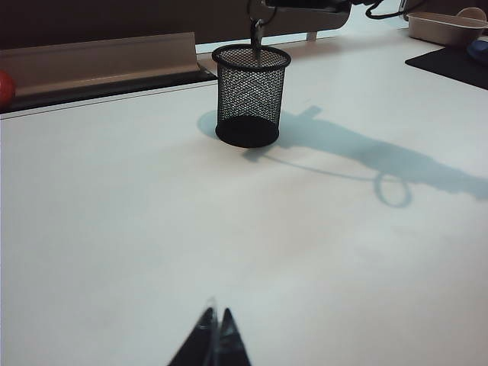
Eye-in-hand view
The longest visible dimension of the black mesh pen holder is 12.1 centimeters.
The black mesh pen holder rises 9.8 centimeters from the table.
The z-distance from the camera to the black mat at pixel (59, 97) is 51.3 centimeters.
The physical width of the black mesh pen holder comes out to 7.5 centimeters.
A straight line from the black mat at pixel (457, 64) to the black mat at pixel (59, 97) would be 75.5 centimeters long.
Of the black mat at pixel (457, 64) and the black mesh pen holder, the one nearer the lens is the black mesh pen holder.
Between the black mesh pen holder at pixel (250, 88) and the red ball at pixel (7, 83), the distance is 34.3 centimeters.
